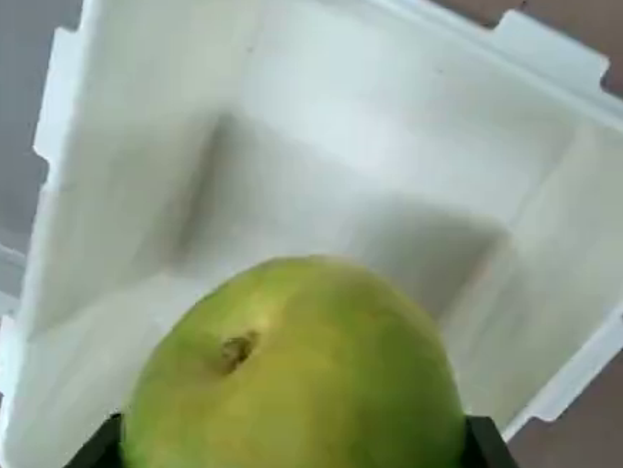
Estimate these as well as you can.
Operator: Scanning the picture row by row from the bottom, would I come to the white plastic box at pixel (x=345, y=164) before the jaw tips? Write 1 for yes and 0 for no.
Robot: 0
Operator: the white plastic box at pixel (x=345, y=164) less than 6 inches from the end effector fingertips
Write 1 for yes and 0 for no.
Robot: 1
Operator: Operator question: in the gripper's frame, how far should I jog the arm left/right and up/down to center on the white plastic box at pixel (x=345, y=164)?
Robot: 0.4 inches to the right, then 2.9 inches up
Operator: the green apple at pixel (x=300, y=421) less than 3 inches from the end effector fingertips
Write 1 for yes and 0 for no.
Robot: 1
